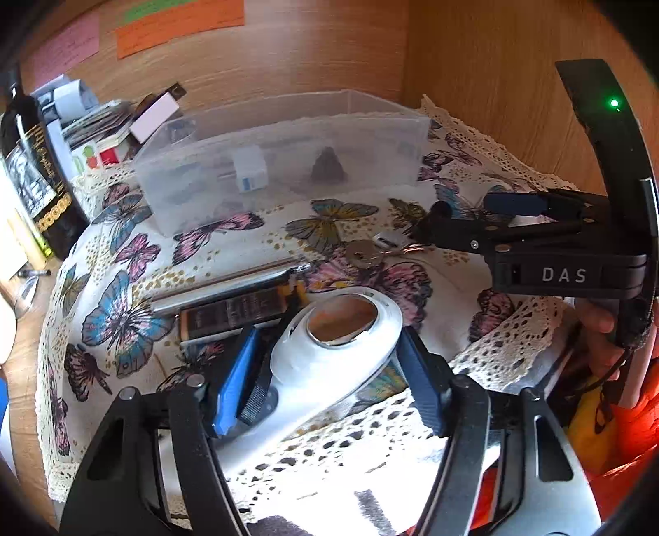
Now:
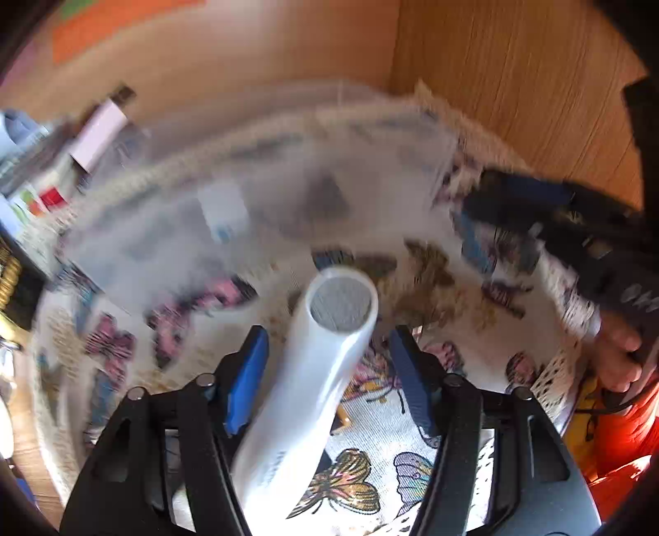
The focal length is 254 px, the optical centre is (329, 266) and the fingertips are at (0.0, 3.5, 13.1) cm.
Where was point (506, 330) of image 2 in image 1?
[480, 269]
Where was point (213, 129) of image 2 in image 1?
[246, 121]
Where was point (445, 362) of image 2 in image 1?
[413, 277]
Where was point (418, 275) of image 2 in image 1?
[396, 220]
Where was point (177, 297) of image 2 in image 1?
[202, 223]
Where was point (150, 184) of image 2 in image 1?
[192, 153]
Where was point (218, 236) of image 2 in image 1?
[242, 185]
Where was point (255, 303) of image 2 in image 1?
[261, 227]
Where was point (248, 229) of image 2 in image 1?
[266, 186]
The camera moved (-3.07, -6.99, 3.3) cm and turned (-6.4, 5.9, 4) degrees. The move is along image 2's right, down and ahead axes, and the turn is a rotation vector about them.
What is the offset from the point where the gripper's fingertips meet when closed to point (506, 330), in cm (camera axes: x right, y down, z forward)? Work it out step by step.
In image 1: (480, 269)
Lens distortion: too large to triangulate
Depth by eye: about 14.3 cm
Right of the camera: about 12.5 cm
Down from the camera: about 4.5 cm
Offset = (right, down, depth) - fingertips = (12.5, 4.5, 14.3) - (0.0, 3.5, 13.1) = (12.5, 1.0, 1.2) cm
If I closed now, would that point be between the fingertips? no
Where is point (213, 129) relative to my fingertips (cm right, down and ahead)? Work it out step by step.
In image 1: (246, 121)
Lens distortion: too large to triangulate
Depth by eye: about 21.7 cm
Right of the camera: about -12.2 cm
Down from the camera: about -14.4 cm
Offset = (right, down, depth) - fingertips = (-12.2, -14.4, 21.7) - (0.0, 3.5, 13.1) = (-12.2, -17.9, 8.6) cm
If I closed now, would that point be between the fingertips? no
